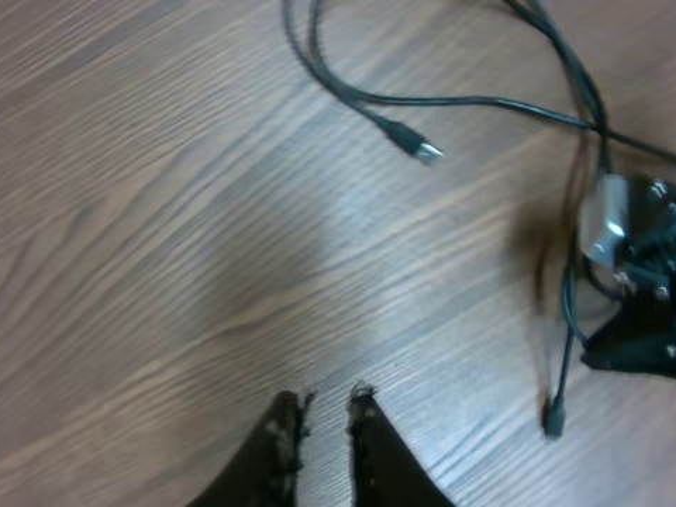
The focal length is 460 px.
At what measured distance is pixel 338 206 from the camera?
328 mm

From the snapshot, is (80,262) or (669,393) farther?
(669,393)

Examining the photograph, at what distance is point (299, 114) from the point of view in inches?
12.67

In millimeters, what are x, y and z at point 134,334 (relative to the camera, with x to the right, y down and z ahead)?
(-147, 58, 326)

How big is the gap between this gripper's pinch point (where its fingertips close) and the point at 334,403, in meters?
0.257

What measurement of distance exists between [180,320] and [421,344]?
177mm

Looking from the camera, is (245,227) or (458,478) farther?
(458,478)

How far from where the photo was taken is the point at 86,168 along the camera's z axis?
0.316 meters

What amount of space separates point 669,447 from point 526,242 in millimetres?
203

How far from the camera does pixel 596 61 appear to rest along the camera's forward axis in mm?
332

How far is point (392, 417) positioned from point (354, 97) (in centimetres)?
23.6

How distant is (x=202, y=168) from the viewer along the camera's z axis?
0.320 meters

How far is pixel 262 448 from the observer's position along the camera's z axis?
0.069 m

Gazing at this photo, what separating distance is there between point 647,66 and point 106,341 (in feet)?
1.446

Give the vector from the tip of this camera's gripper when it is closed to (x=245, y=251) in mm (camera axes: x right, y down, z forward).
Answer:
(-64, -35, 232)

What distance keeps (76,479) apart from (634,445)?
426 mm

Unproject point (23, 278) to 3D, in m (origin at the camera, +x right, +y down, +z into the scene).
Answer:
(-0.223, 0.017, 0.318)

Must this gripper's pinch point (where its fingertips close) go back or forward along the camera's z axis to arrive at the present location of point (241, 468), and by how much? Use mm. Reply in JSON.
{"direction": "back", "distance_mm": 32}

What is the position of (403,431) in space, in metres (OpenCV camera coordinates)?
(0.049, 0.134, 0.345)

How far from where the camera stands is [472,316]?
341 millimetres

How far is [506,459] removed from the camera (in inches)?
13.87

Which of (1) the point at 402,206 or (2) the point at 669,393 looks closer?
(1) the point at 402,206

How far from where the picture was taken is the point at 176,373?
33.1 centimetres

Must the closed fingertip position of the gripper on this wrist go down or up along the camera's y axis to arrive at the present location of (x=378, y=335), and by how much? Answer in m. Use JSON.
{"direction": "down", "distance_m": 0.027}

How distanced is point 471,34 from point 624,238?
191 mm
